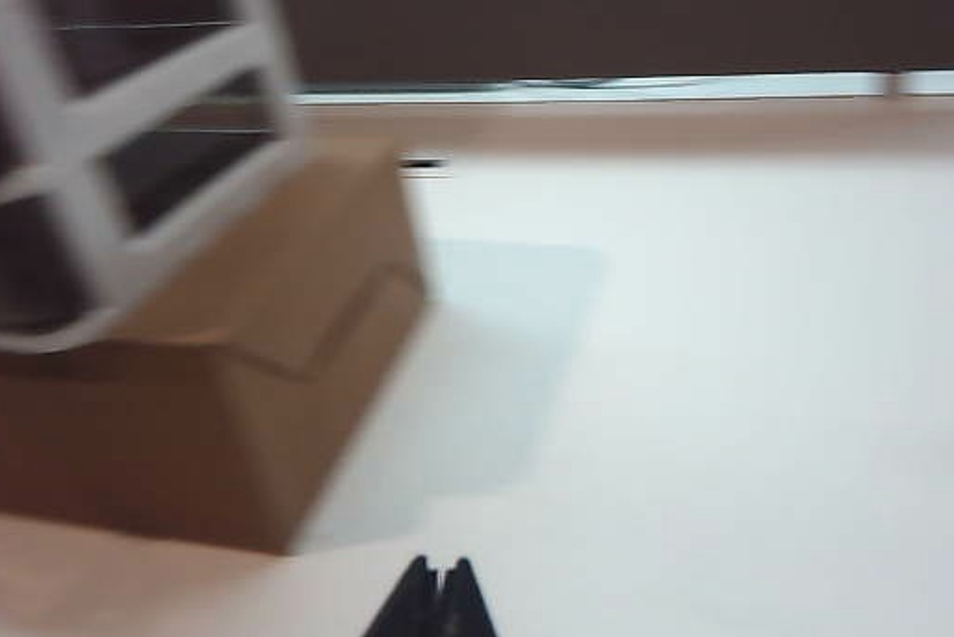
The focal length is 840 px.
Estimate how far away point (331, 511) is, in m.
0.32
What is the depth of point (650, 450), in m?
0.33
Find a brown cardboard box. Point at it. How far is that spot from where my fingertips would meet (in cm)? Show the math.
Where the fingertips would meet: at (444, 593), depth ~ 9.6 cm
Brown cardboard box: at (201, 424), depth ~ 27.3 cm
Ahead = object depth - fingertip depth = 27.3 - 9.6 = 17.7 cm
Right of the fingertips ~ -9.5 cm
Down from the fingertips ~ 1.4 cm
Distance = sqrt(ahead**2 + right**2 + down**2) = sqrt(17.7**2 + (-9.5)**2 + 1.4**2) = 20.1 cm
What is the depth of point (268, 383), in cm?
28.3
